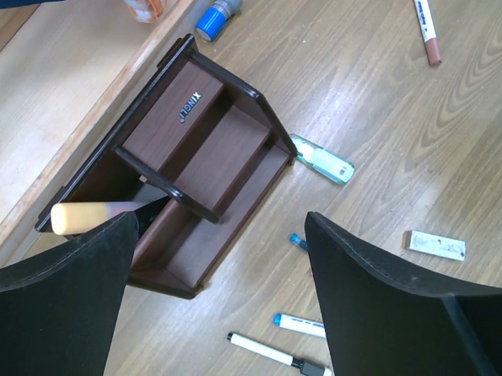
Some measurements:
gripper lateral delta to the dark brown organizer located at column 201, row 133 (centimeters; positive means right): -2.3
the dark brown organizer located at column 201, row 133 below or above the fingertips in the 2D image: above
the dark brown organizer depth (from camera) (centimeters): 29.6
